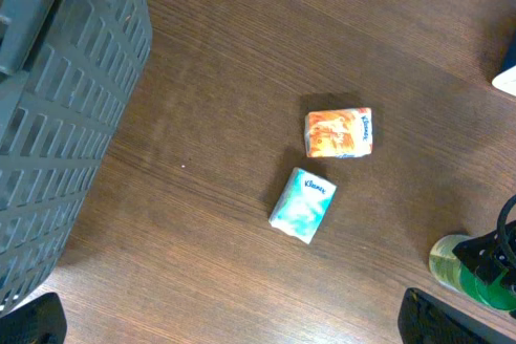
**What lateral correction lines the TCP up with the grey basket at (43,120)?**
Left: 0.121 meters

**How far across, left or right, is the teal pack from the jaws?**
Right: 0.080 meters

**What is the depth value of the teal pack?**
0.392 meters

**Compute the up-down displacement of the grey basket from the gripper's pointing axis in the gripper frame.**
Up: 0.017 meters

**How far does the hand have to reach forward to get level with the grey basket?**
0.141 meters

